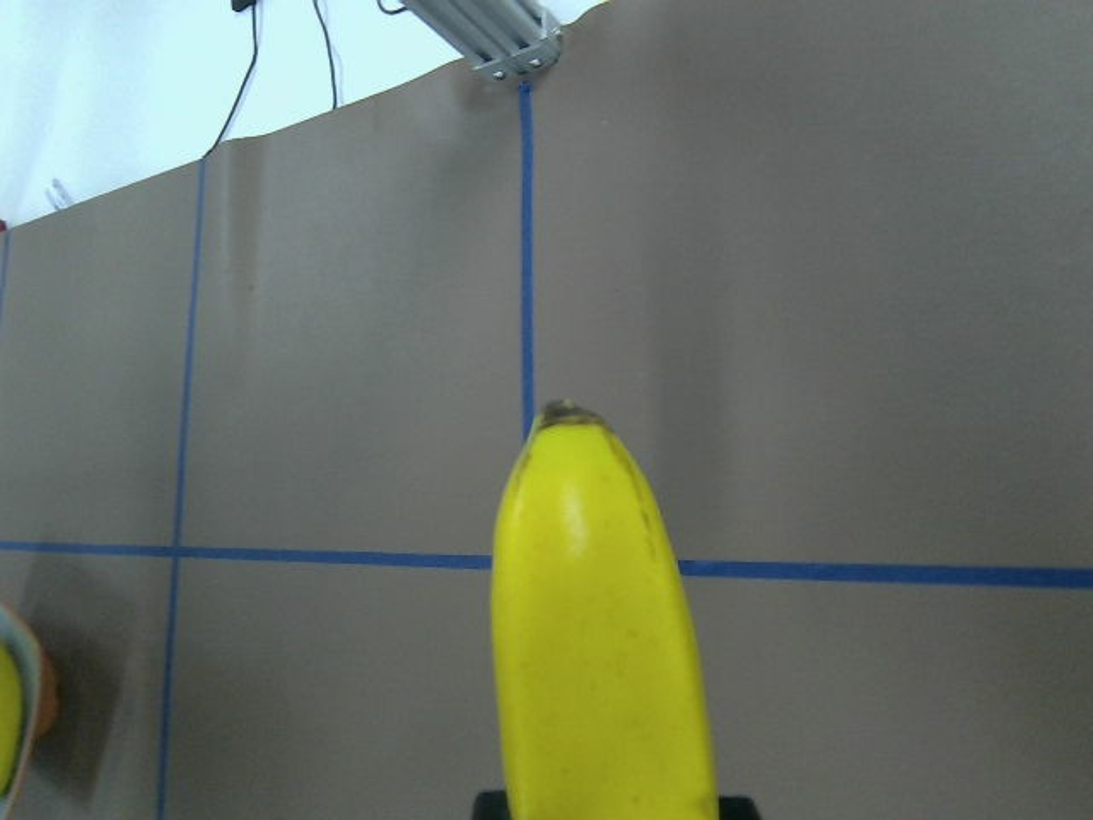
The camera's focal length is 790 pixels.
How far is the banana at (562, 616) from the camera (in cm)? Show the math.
Actual span ~ 3.4 cm
Edges: (492, 623), (686, 606)
Span in the image = sqrt((686 - 492)**2 + (623 - 606)**2) = 195 px
Depth = focal length * actual span / span in the image = 790 * 3.4 / 195 = 13.8 cm
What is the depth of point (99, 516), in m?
0.824
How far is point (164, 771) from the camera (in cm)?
71.7
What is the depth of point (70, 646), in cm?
82.2
